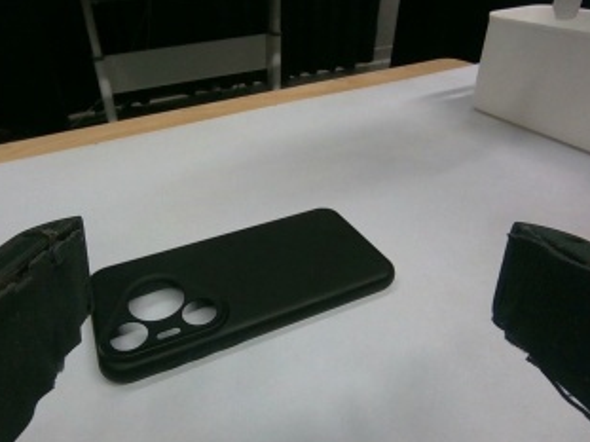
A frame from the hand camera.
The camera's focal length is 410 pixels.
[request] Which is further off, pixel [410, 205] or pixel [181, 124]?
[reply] pixel [181, 124]
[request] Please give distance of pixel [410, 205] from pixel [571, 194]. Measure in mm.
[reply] 128
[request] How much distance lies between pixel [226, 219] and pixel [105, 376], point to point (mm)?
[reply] 137
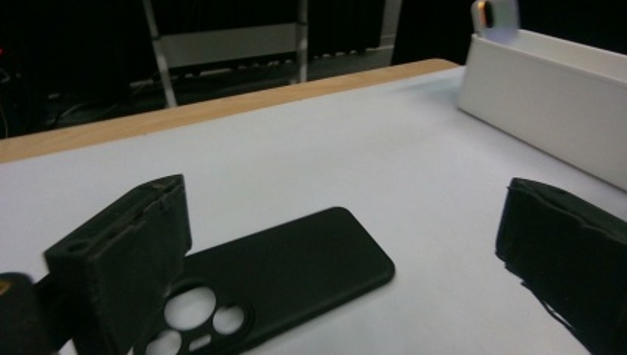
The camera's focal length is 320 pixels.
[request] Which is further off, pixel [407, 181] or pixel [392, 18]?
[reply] pixel [392, 18]
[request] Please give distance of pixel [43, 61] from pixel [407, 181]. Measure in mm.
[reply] 1882
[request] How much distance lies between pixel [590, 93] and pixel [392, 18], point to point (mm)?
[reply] 2633
